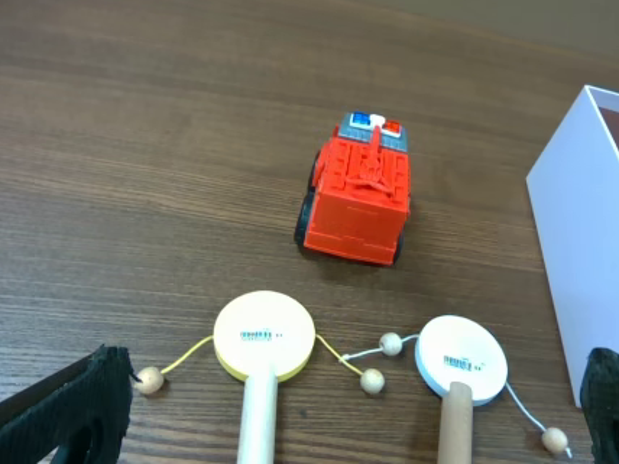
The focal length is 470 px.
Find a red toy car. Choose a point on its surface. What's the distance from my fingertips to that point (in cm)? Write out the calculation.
Where the fingertips would meet: pixel (354, 370), depth ≈ 9.5 cm
Red toy car: pixel (356, 201), depth ≈ 23.3 cm
Ahead = object depth − fingertip depth = 23.3 − 9.5 = 13.8 cm
Right of the fingertips ≈ -0.1 cm
Down from the fingertips ≈ -3.5 cm
Straight-line distance = √(ahead² + right² + down²) = √(13.8² + (-0.1)² + (-3.5)²) = 14.2 cm
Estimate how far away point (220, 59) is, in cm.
41.1
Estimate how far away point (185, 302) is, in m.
0.247
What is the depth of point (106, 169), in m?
0.297
